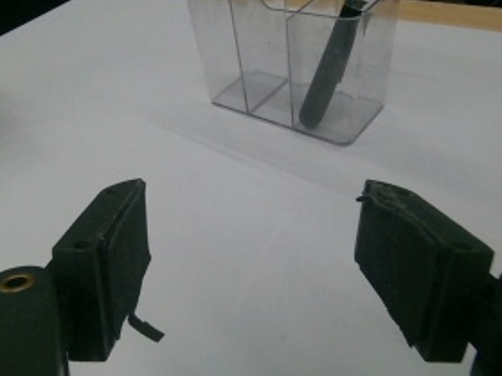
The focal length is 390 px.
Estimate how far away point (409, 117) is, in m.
0.270
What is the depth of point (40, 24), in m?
0.537
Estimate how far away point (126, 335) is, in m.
0.196
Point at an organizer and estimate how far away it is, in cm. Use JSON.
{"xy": [295, 42], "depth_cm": 22.9}
